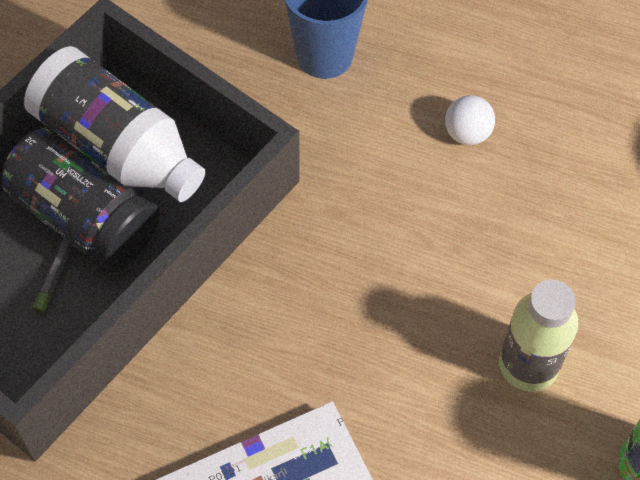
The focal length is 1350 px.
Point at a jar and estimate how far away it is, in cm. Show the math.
Pixel: (79, 199)
Endpoints: (10, 153), (146, 244)
Size in pixels = √((146 − 10)² + (244 − 153)²) = 164 px
Actual size ≈ 12.2 cm
Depth = focal length × actual size / size in pixels = 1350 × 12.2 / 164 = 100.4 cm
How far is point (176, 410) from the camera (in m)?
0.988
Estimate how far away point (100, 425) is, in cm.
98.2
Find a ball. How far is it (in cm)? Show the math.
Pixel: (470, 120)
Endpoints: (445, 120), (494, 120)
Size in pixels = 494 − 445 = 49 px
Actual size ≈ 3.9 cm
Depth = focal length × actual size / size in pixels = 1350 × 3.9 / 49 = 107.4 cm
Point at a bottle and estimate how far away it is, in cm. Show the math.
Pixel: (111, 124)
Endpoints: (39, 69), (196, 189)
Size in pixels = √((196 − 39)² + (189 − 69)²) = 198 px
Actual size ≈ 14.5 cm
Depth = focal length × actual size / size in pixels = 1350 × 14.5 / 198 = 98.9 cm
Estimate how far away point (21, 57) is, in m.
1.133
